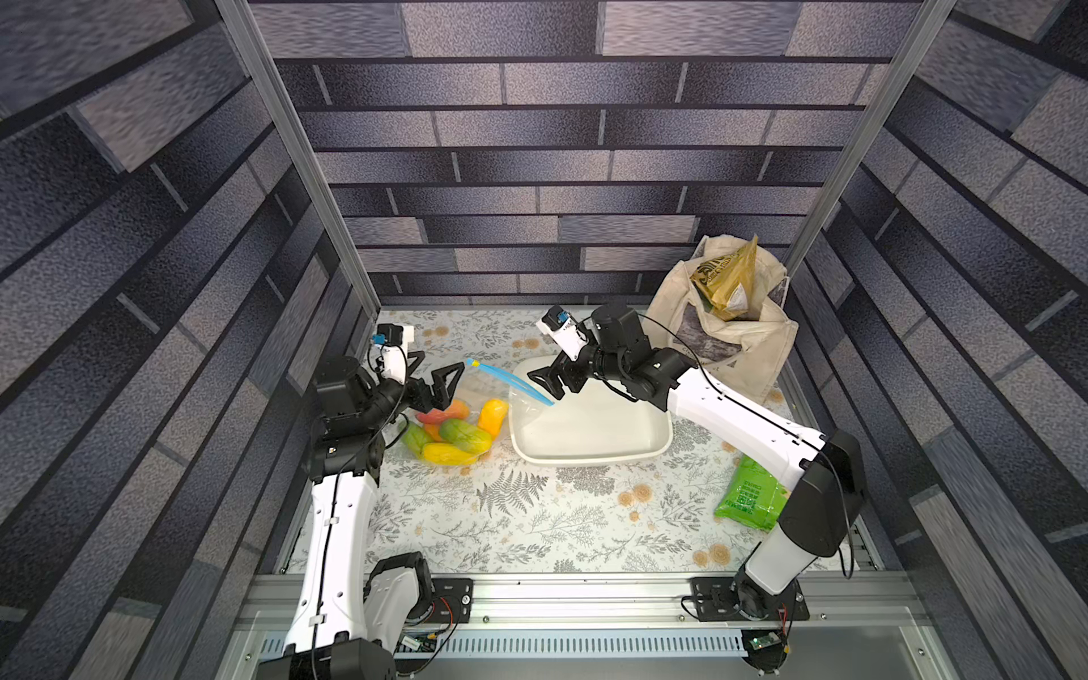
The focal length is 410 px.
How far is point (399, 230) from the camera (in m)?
1.073
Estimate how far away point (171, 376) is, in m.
0.598
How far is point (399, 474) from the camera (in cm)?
91.5
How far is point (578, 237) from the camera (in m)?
1.093
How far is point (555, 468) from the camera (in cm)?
91.8
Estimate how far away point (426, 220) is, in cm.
105.0
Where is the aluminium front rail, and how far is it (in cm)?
(598, 603), 77.4 cm
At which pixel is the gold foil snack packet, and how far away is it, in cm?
(722, 282), 94.8 cm
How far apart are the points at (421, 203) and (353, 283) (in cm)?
33.7
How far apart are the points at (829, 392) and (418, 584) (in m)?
0.985
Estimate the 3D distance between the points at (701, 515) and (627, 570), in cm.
19.7
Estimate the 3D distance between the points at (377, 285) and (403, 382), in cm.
67.7
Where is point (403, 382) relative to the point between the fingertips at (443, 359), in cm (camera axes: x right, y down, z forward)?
-3.9, 3.3, -9.1
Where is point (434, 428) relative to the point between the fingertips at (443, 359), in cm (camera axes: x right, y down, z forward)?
-6.1, 15.6, 16.5
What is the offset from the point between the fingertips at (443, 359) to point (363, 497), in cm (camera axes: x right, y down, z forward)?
-3.3, 15.7, -24.3
